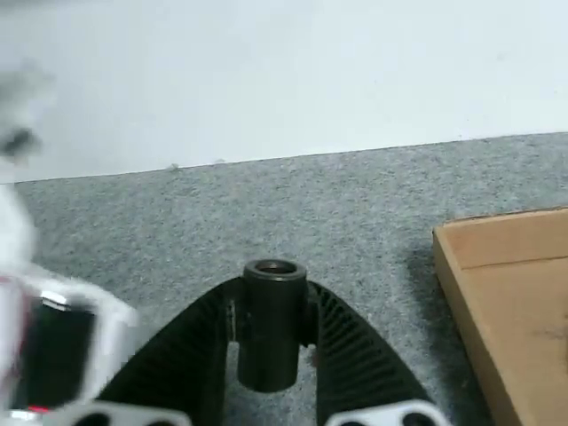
Length of the straight line joining the box wall at (x=501, y=240) and the point at (x=322, y=200), in cm?

16.1 cm.

Compute the norm of the vector from the upright black sleeve at (x=271, y=323) to the point at (x=152, y=383). [cm]

4.2 cm.

quick check: the point at (x=479, y=25) or the box wall at (x=501, y=240) closer to cam?

The box wall at (x=501, y=240).

Next, the distance between the point at (x=359, y=111) and the point at (x=253, y=241). [cm]

18.4 cm.

Is the upright black sleeve at (x=271, y=323) farther from the camera than the point at (x=322, y=200), or is it the other way around?

The point at (x=322, y=200).

Estimate the depth separation of the point at (x=359, y=111) relative to the point at (x=253, y=241). [cm]

7.9 cm.

What distance separates the point at (x=200, y=360) from the point at (x=428, y=76), in cm?

37.4 cm.

What depth would a depth sensor at the camera report for the point at (x=200, y=360), in cm?

9.0 cm.

